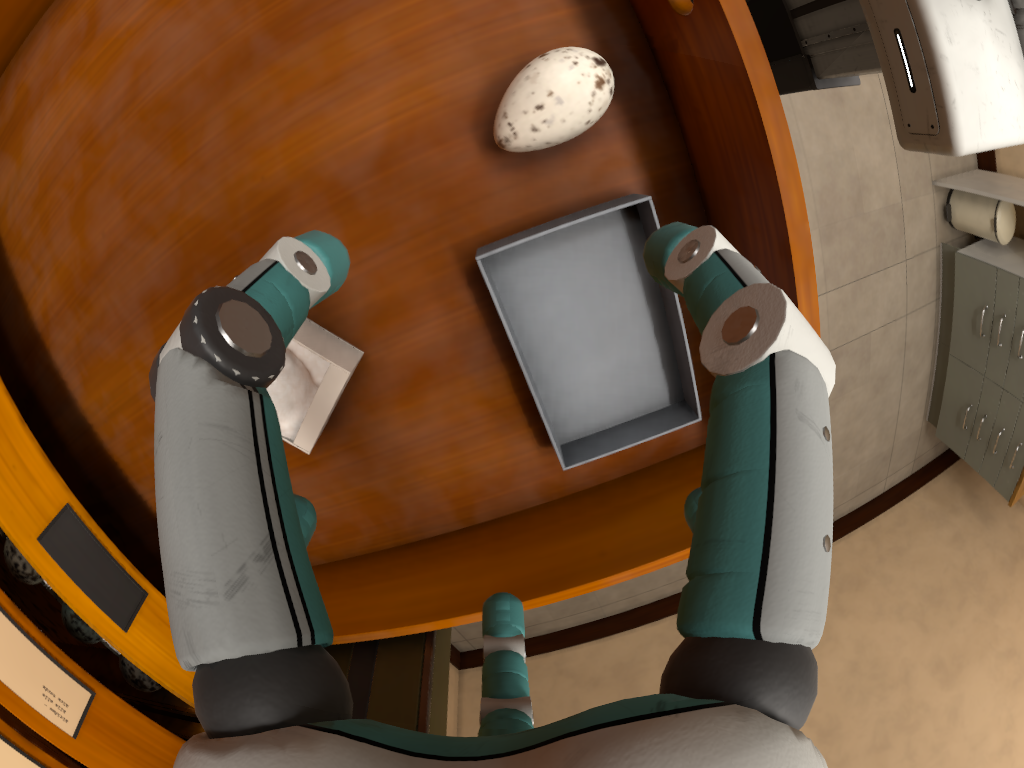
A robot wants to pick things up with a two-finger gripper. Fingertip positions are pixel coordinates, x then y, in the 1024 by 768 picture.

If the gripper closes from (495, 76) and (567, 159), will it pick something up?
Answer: Yes

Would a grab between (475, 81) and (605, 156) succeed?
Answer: Yes

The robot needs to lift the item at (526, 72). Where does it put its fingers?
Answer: [[505, 62], [589, 151]]

